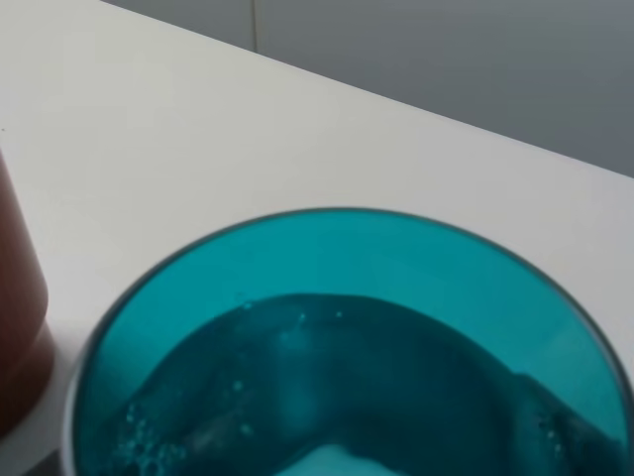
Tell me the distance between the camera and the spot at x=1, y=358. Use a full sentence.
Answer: The estimated depth of the spot at x=1, y=358 from the camera is 16.9 cm.
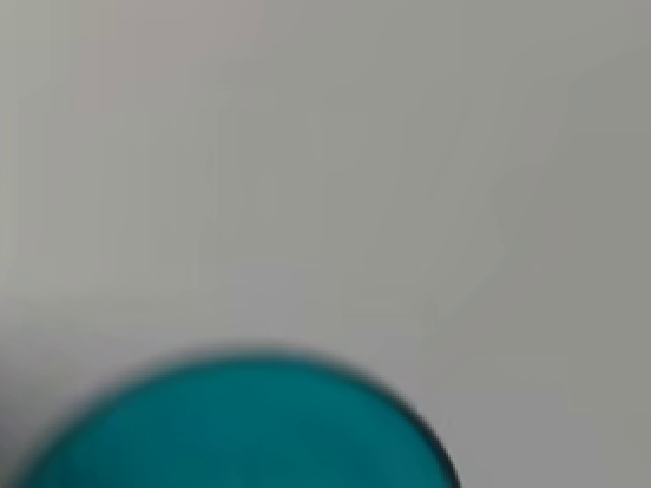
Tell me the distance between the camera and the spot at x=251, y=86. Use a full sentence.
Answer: The estimated depth of the spot at x=251, y=86 from the camera is 38.3 cm.
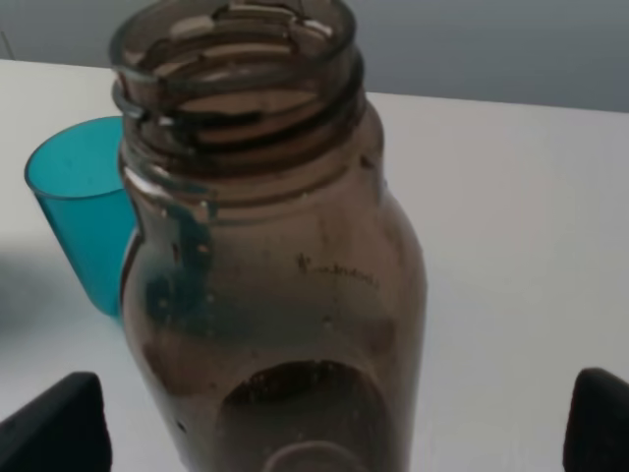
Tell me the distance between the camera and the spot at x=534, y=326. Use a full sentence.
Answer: The estimated depth of the spot at x=534, y=326 from the camera is 31.0 cm.
